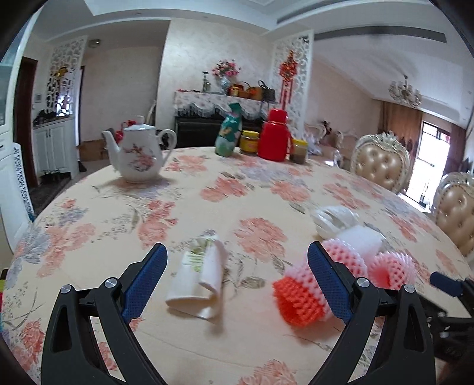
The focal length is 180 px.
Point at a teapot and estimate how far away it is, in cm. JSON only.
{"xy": [139, 157], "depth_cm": 38.1}
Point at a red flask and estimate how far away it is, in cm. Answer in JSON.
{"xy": [274, 136], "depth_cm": 77.7}
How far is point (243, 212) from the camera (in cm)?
36.6
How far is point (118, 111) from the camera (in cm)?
262.4
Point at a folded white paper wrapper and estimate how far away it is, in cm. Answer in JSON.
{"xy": [201, 278], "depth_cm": 14.5}
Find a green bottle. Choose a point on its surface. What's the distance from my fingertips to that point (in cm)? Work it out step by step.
Where the fingertips would meet: at (238, 243), depth ≈ 13.1 cm
Green bottle: at (230, 130), depth ≈ 72.8 cm
Forward = object depth − fingertip depth = 72.8 − 13.1 = 59.7 cm
Right of the fingertips ≈ -3.6 cm
Down from the fingertips ≈ -30.6 cm
Straight-line distance = √(forward² + right² + down²) = √(59.7² + (-3.6)² + (-30.6)²) = 67.2 cm
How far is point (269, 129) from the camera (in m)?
0.780
